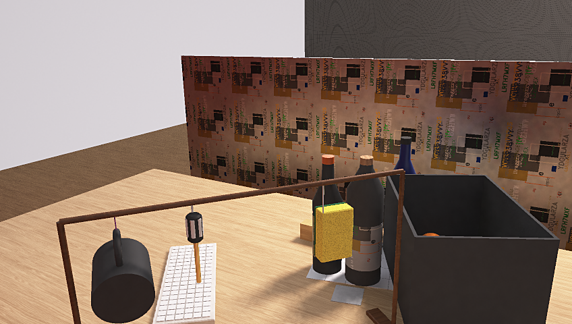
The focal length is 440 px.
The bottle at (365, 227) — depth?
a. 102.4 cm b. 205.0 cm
a
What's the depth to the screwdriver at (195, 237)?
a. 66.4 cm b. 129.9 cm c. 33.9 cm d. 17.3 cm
a
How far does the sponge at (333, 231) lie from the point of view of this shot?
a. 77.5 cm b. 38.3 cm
a
